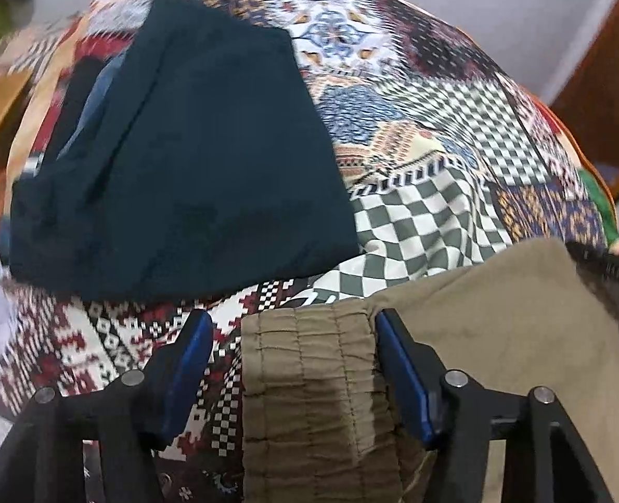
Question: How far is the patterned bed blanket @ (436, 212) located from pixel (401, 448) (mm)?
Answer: 168 mm

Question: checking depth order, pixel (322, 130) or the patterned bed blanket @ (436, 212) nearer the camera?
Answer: The patterned bed blanket @ (436, 212)

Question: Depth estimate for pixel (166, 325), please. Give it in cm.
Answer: 20.3 cm

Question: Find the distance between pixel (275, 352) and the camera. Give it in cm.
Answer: 8.8 cm

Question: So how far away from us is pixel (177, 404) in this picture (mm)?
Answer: 70 mm

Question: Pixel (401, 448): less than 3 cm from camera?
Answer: No

